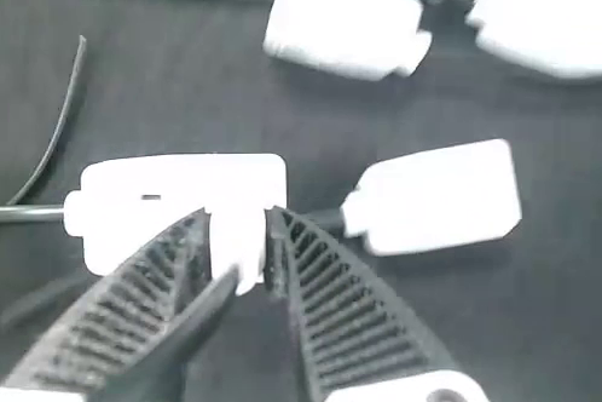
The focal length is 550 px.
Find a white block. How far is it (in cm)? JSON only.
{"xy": [438, 195], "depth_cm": 18.8}
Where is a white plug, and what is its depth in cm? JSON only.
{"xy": [161, 201], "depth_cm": 13.6}
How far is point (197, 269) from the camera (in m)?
0.12
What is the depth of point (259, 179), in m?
0.14
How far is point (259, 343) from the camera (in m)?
0.20
